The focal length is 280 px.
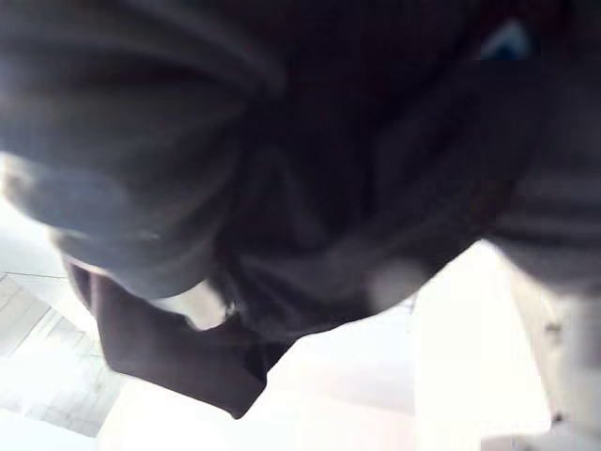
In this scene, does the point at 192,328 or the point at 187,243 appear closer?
the point at 187,243

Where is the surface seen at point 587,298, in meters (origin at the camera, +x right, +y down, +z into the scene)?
(0.148, 0.031, 0.139)

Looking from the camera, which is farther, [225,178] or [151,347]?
[151,347]

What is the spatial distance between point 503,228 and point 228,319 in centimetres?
9.6

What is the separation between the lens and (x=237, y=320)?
104 mm

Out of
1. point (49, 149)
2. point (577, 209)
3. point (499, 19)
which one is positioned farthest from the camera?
point (577, 209)

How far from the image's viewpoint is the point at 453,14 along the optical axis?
2.26 inches

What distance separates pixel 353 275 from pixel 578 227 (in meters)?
0.07

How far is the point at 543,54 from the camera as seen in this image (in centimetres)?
6.9

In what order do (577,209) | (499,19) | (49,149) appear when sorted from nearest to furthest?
(49,149) → (499,19) → (577,209)

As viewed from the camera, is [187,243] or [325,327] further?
[325,327]

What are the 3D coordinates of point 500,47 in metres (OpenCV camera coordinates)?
(0.049, -0.045, 0.066)

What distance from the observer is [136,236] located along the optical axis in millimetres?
59

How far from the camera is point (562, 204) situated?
84 mm

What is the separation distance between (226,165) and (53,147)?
0.097 feet

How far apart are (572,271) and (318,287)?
0.262 feet

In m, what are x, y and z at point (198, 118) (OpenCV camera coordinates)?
(-0.016, -0.020, 0.049)

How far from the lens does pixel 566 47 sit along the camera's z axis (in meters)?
0.07

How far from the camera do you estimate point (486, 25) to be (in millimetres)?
61

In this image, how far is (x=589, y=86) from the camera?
0.07 metres

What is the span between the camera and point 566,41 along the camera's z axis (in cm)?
6.9

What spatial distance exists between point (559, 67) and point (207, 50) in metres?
0.09

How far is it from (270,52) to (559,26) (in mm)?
75
